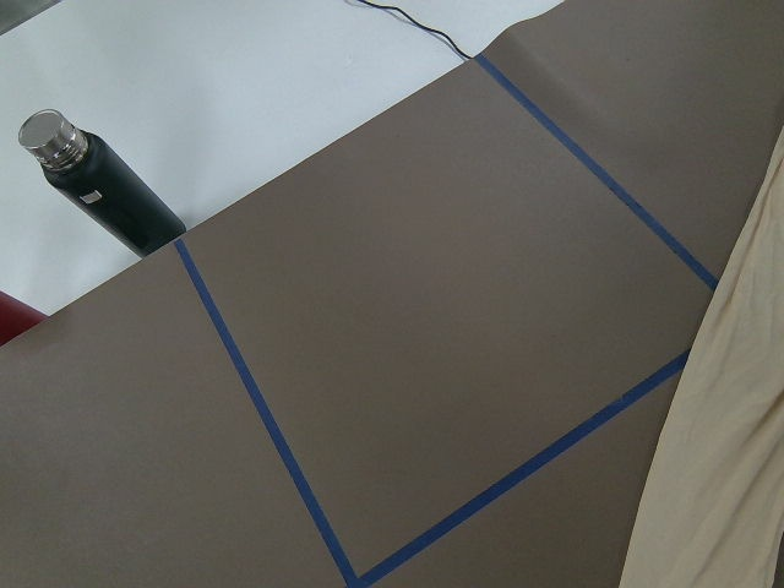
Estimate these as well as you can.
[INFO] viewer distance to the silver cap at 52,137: 55.6 centimeters.
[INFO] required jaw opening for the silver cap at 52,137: 6.5 centimeters.
